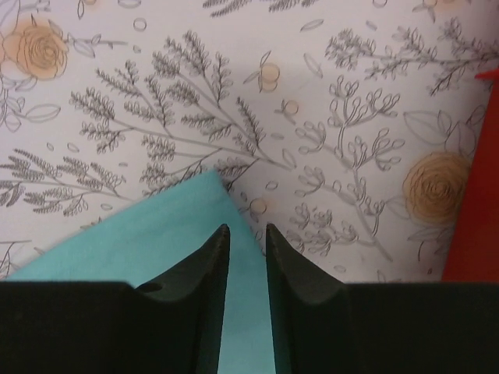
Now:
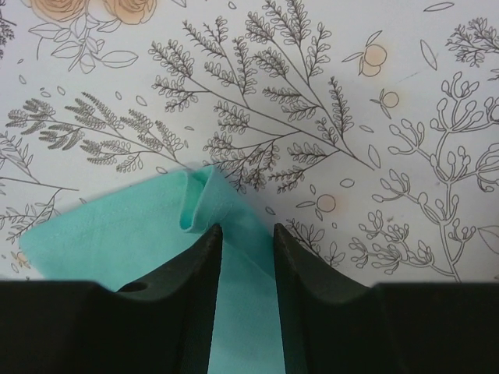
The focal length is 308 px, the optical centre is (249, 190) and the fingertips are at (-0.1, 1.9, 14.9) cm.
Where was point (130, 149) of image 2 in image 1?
[72, 193]
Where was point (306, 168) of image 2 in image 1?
[234, 180]
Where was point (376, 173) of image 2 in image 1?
[293, 172]
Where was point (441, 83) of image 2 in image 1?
[329, 87]
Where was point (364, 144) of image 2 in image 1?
[278, 149]
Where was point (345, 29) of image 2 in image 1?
[239, 54]
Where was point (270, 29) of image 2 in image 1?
[175, 64]
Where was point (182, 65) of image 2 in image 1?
[103, 109]
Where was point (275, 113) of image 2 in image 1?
[196, 137]
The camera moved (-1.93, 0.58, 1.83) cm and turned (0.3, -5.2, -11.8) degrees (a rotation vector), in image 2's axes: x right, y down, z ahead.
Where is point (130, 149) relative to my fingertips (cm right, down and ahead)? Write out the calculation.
In image 1: (72, 193)
Lens distortion: small
Corrected for the turn = (72, 193) rotated by (-0.3, 5.2, 11.8) degrees = (110, 163)
Shift in x = 110 - 130 = -20 px
Pixels from centre = 110 - 249 = -139 px
Depth = (focal length * move right - pixels from centre * move ahead) / shift = (308 * (-1.93) - (-139) * 1.83) / (-20) = (-594.44 - (-254.37)) / (-20) = -340.07 / (-20) = 17.0 cm
Right of the camera = (x - centre x) * depth / focal length = (130 - 249) * 17.0 / 308 = -6.6 cm
Down from the camera = (y - centre y) * depth / focal length = (149 - 190) * 17.0 / 308 = -2.3 cm
Offset = (right, down, depth) - fingertips = (-6.6, -2.3, 17.0) - (-0.1, 1.9, 14.9) = (-6.5, -4.2, 2.1) cm
Between the fingers? no
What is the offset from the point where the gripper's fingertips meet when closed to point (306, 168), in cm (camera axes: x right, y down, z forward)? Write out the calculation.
In image 1: (234, 180)
Lens distortion: small
Corrected for the turn = (234, 180) rotated by (-0.3, 5.2, 11.8) degrees = (264, 182)
Shift in x = 264 - 306 = -42 px
Pixels from centre = 264 - 249 = 15 px
Depth = (focal length * move right - pixels from centre * move ahead) / shift = (308 * (-1.93) - 15 * 1.83) / (-42) = (-594.44 - 27.45) / (-42) = -621.89 / (-42) = 14.8 cm
Right of the camera = (x - centre x) * depth / focal length = (306 - 249) * 14.8 / 308 = 2.7 cm
Down from the camera = (y - centre y) * depth / focal length = (168 - 190) * 14.8 / 308 = -1.1 cm
Offset = (right, down, depth) - fingertips = (2.7, -1.1, 14.8) - (-0.1, 1.9, 14.9) = (2.8, -3.0, -0.1) cm
Between the fingers? no
